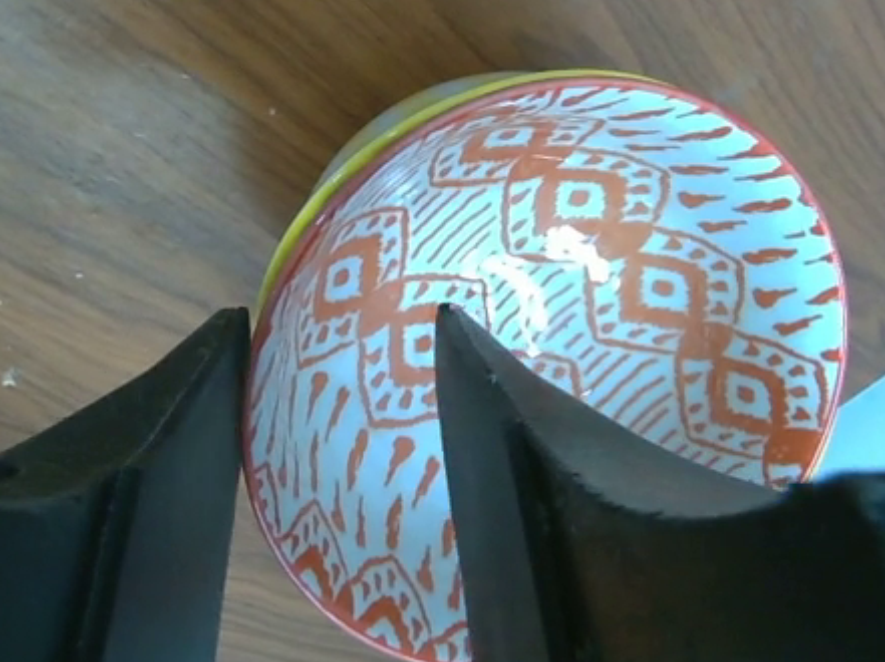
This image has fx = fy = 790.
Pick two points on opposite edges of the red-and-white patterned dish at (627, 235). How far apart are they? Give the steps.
Actual size ≈ 11.3 cm
Opposite edges: (253, 505), (808, 190)
Size in the image = √((808 - 253)² + (505 - 190)²) = 638 px
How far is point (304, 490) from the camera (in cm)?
15.2
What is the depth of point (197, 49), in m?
0.18
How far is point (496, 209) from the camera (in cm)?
17.7
